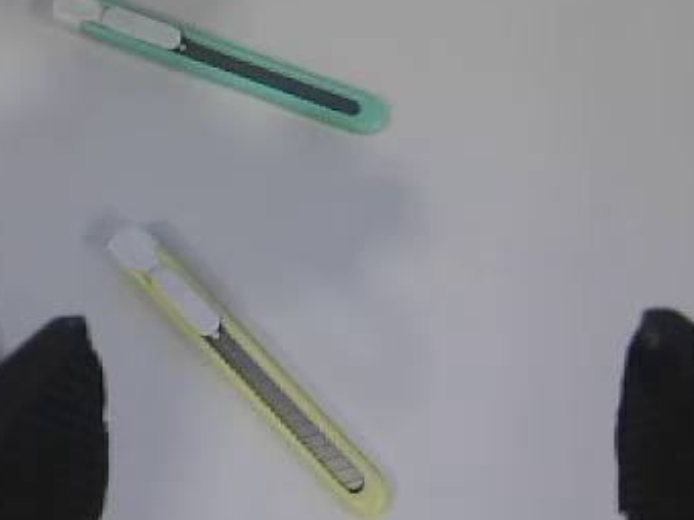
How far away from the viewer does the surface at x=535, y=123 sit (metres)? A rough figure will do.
0.38 m.

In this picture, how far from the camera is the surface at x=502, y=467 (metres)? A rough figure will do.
0.36 m.

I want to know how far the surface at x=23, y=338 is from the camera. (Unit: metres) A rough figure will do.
0.35 m.

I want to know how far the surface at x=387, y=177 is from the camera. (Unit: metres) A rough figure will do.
0.37 m.

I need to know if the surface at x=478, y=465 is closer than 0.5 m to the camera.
Yes.

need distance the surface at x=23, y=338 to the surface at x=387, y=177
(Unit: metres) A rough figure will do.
0.14 m.

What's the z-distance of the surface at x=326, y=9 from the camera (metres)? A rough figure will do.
0.38 m.

